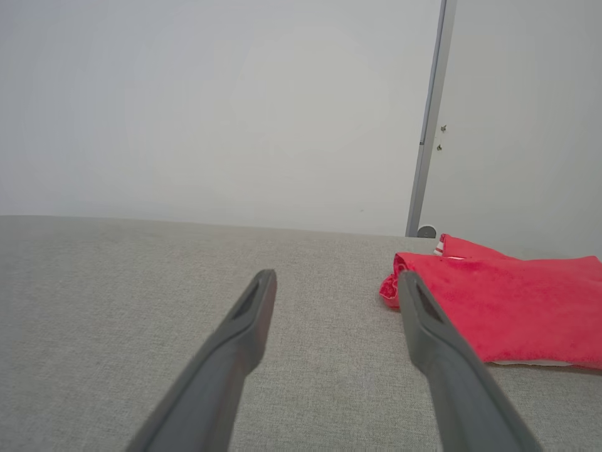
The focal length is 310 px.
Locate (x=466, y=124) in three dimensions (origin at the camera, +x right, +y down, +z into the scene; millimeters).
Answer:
(335, -207, 609)

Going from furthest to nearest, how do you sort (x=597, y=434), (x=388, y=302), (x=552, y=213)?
1. (x=552, y=213)
2. (x=388, y=302)
3. (x=597, y=434)

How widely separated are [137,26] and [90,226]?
0.358 m

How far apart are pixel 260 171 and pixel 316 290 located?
0.397 meters

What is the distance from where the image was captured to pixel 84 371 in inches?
9.77

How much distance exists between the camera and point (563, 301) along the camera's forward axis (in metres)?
0.244

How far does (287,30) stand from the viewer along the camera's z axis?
1.763 ft

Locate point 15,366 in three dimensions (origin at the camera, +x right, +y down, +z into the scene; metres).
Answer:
(-0.231, 0.114, 0.256)

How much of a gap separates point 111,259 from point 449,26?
625mm

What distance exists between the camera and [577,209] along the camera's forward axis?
0.633 m

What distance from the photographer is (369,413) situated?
204mm

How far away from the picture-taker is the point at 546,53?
0.534 meters

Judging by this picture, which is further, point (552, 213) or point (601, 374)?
point (552, 213)

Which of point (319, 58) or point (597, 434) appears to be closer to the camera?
point (597, 434)

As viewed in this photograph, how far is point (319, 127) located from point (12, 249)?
49.9cm

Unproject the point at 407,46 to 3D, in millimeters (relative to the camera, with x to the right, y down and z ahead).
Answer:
(177, -298, 514)

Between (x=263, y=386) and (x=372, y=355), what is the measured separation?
91 mm

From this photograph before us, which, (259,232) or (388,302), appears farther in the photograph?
(259,232)

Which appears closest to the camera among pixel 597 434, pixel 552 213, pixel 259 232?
pixel 597 434

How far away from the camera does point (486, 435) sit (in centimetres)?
5.2

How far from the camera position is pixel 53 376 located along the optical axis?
0.246 metres

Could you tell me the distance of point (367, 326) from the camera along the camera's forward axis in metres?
0.274

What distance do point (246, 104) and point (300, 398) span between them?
0.534m
